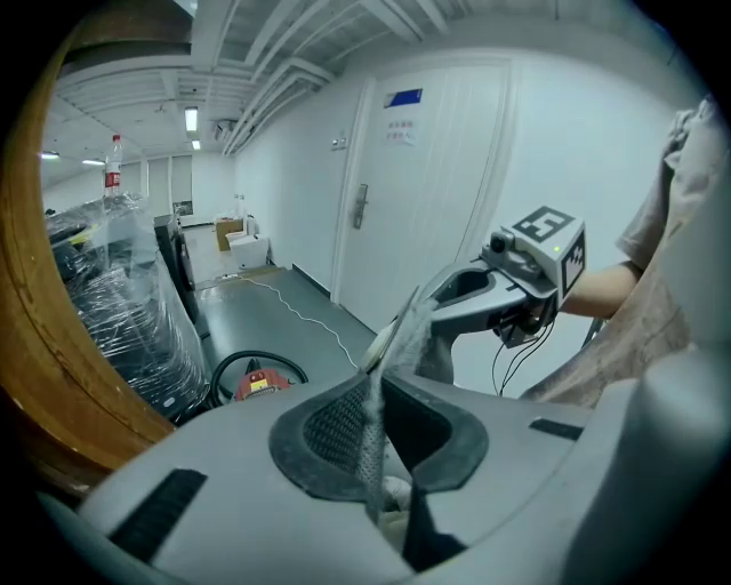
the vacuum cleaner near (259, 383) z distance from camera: 0.53 m.
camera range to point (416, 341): 0.13 m.
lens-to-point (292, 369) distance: 1.00 m.
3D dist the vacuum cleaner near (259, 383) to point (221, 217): 4.43 m.
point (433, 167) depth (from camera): 0.82 m.
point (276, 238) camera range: 2.48 m.
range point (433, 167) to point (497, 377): 1.31 m.
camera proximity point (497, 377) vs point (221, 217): Point (497, 377).
